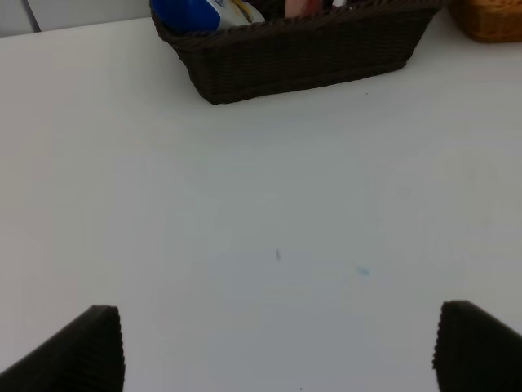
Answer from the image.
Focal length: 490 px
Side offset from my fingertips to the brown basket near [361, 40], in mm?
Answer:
Should be 95 millimetres to the right.
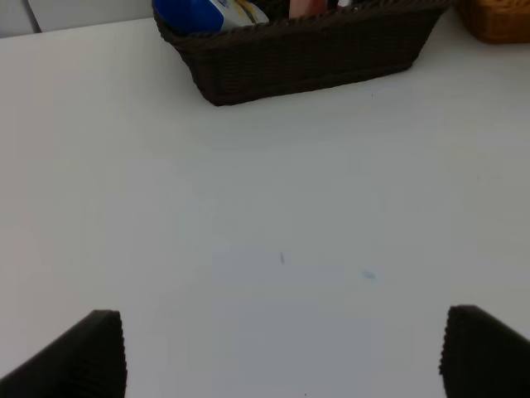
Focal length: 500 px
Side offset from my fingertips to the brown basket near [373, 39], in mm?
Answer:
Should be 101 millimetres to the right.
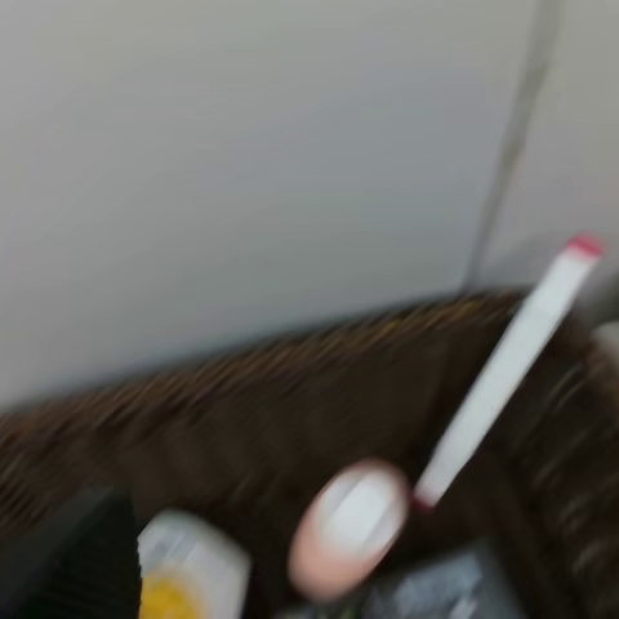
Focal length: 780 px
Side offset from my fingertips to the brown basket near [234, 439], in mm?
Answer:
Should be 64 millimetres to the left.
